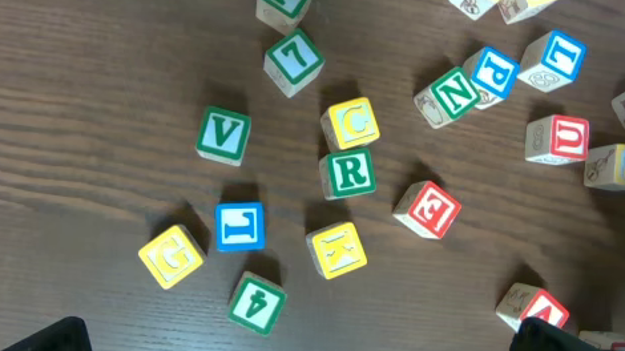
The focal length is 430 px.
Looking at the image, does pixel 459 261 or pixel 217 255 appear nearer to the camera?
pixel 217 255

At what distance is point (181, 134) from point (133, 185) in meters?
0.048

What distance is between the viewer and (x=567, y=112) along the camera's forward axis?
14.04 inches

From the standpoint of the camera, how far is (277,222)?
0.309m

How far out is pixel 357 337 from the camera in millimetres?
310

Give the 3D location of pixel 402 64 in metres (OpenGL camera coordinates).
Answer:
(0.069, 0.085, -0.338)

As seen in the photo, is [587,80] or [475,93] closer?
[475,93]

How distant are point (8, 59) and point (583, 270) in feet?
1.493

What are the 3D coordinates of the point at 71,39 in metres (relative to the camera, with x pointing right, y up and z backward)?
(-0.170, 0.096, -0.300)

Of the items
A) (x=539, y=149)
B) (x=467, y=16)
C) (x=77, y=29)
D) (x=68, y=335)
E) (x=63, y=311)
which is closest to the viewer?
(x=68, y=335)

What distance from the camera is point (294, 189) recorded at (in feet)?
1.030

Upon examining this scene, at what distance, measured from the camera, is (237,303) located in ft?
0.886

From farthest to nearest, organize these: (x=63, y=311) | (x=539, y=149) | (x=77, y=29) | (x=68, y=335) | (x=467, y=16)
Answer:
(x=467, y=16)
(x=539, y=149)
(x=77, y=29)
(x=63, y=311)
(x=68, y=335)

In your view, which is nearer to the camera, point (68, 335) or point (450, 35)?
point (68, 335)

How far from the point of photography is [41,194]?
285 mm

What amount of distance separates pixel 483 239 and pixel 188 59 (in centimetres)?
25.9

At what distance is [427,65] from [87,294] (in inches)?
11.75

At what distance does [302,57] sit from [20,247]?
228 mm

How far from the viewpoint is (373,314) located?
1.028ft

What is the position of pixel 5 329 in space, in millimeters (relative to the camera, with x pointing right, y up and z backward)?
(-203, -101, -272)

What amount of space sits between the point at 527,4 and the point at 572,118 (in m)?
0.091

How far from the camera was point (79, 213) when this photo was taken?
288mm

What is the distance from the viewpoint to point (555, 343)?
0.260 feet
